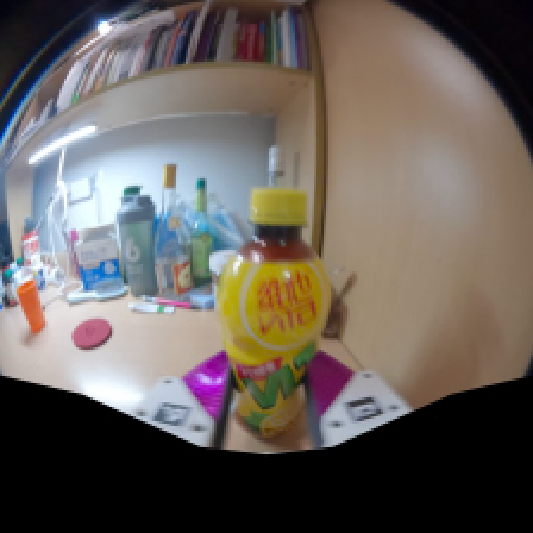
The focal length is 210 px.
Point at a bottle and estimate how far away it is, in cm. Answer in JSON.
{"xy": [274, 296], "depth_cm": 8.1}
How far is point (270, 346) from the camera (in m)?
0.085
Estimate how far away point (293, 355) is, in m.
0.091
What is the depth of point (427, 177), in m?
0.138
